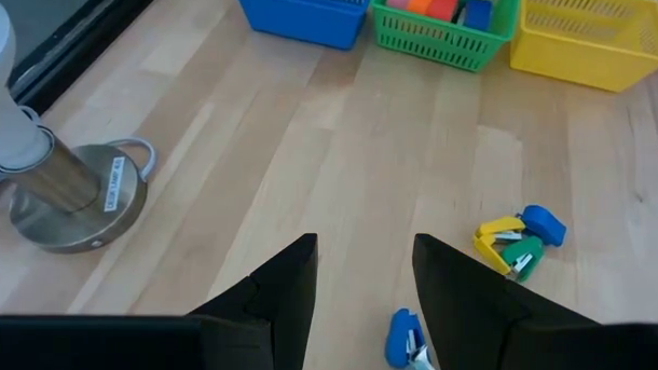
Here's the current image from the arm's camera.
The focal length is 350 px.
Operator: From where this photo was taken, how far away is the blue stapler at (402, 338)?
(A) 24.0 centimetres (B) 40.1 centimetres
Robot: A
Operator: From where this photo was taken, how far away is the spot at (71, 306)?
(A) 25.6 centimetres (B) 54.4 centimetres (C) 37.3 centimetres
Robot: A
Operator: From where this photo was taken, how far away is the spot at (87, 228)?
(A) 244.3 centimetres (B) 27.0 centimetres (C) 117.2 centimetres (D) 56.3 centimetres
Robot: B
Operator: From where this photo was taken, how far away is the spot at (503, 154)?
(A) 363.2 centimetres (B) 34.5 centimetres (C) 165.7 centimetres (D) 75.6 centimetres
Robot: B
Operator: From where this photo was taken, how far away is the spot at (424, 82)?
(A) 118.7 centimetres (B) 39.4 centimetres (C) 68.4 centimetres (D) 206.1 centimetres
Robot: B
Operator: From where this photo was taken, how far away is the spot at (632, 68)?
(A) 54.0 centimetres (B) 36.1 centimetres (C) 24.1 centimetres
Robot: B
